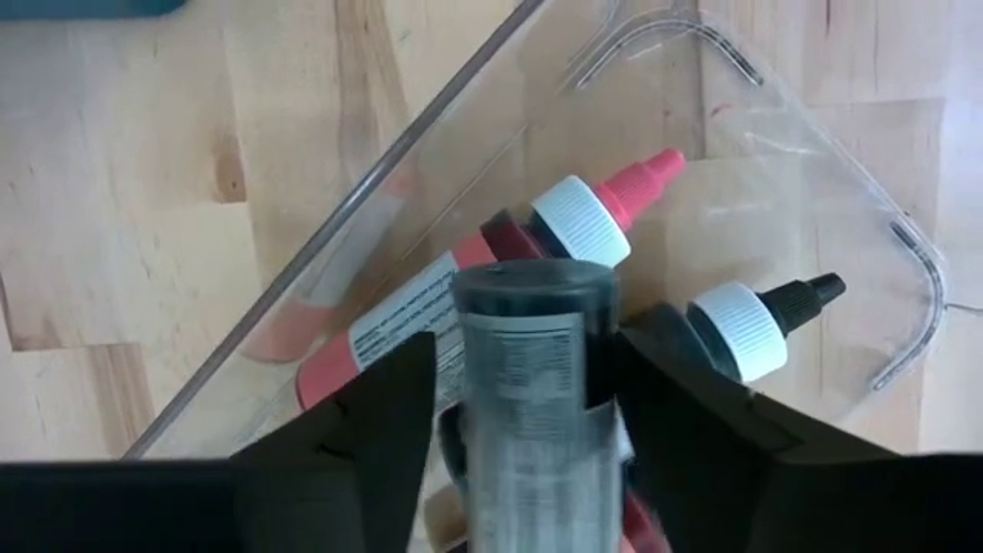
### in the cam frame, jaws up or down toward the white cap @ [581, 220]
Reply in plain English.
Move up in the image.

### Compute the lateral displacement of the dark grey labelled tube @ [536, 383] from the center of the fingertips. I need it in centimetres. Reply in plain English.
Approximately 0.2 centimeters to the left.

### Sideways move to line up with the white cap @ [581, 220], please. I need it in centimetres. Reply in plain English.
Probably 1.3 centimeters to the right.

